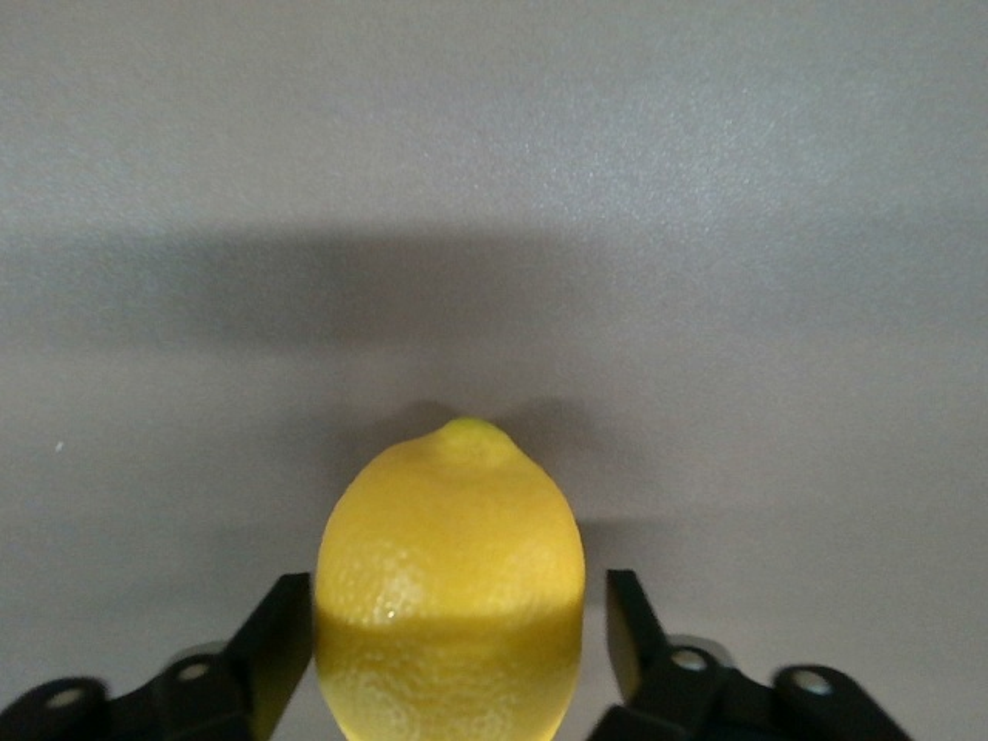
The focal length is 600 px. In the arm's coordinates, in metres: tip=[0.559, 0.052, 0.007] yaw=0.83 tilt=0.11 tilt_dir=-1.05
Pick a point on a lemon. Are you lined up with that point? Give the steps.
Lemon: pixel (451, 575)
Going straight down, the gripper lands at: (458, 590)
Error right in the picture ≈ 0.003 m
Error up in the picture ≈ 0.028 m
Picture right, in the arm's axes = (cos(yaw), sin(yaw)) = (cos(0.83), sin(0.83)) = (0.675, 0.738)
Picture up, in the arm's axes = (-sin(yaw), cos(yaw)) = (-0.738, 0.675)
Move = error right × picture right + error up × picture up = 0.003 × (0.675, 0.738) + 0.028 × (-0.738, 0.675) = (-0.019, 0.021) m
Goal = tip + move = (0.559, 0.052) + (-0.019, 0.021) = (0.540, 0.073) m
Length of the move = √((-0.019)² + 0.021²) = 0.028 m
Lined up (within 0.02 m)? 0.028 ≥ 0.02, so no
